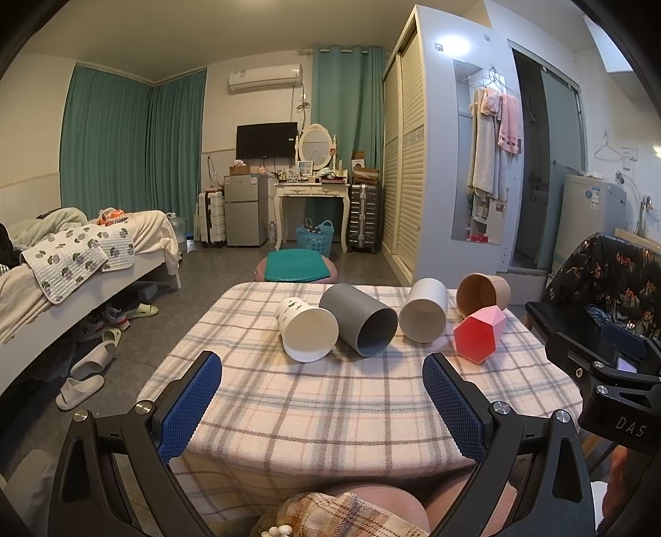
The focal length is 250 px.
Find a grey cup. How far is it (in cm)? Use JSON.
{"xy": [360, 324], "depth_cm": 29.3}
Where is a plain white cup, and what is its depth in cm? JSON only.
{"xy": [424, 308], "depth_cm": 32.5}
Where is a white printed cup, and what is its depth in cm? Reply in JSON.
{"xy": [307, 328], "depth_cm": 29.6}
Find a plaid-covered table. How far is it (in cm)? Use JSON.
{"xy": [330, 413], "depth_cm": 23.1}
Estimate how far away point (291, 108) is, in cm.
245.4
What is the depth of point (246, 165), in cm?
250.4
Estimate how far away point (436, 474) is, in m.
0.17
